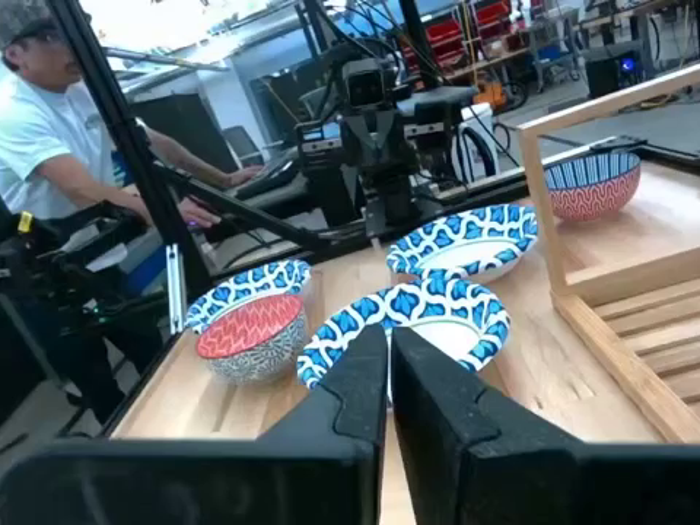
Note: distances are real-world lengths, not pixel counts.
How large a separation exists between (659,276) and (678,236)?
4.35 inches

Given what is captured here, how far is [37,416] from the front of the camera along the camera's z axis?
2.772 m

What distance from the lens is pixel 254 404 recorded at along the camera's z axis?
1.503 feet

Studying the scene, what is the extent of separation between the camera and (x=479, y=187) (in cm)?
81.5

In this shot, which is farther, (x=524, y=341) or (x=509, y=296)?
(x=509, y=296)

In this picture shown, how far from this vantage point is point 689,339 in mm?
341

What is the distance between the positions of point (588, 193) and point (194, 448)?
0.586 metres

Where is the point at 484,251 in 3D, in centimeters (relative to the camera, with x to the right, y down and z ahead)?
(17.0, -1.4, 59.7)

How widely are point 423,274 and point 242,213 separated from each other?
1.247 ft

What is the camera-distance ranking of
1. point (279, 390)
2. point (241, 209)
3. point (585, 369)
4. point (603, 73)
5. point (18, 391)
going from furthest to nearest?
point (603, 73), point (18, 391), point (241, 209), point (279, 390), point (585, 369)

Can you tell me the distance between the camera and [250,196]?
1276 millimetres

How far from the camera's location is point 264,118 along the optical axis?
5212mm

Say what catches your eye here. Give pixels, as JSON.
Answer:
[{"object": "person", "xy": [48, 102]}]

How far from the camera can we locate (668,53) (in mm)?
4853

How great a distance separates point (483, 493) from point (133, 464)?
0.121 feet

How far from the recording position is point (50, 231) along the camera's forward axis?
794mm

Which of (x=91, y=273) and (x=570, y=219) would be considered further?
(x=91, y=273)

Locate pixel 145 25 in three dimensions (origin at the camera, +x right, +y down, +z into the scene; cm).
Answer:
(-201.4, -232.6, 462.0)
